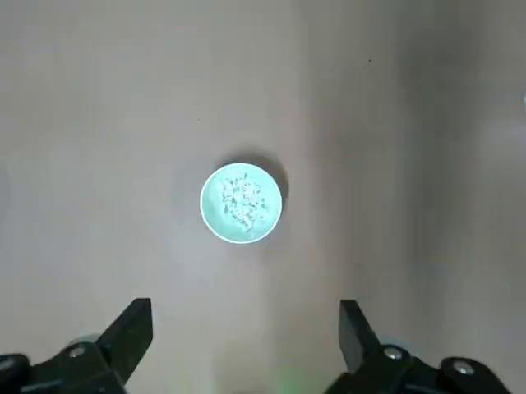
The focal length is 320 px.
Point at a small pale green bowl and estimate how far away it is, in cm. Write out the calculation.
Position in the image: (223, 223)
Edge pixels: (200, 203), (282, 203)
Size in pixels = 282 - 200 = 82 px
Physical size ≈ 13.8 cm
Distance from the camera = focal length · physical size / size in pixels = 320 · 13.8 / 82 = 53.9 cm
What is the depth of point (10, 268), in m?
0.61
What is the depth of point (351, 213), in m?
0.57
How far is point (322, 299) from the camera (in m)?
0.61
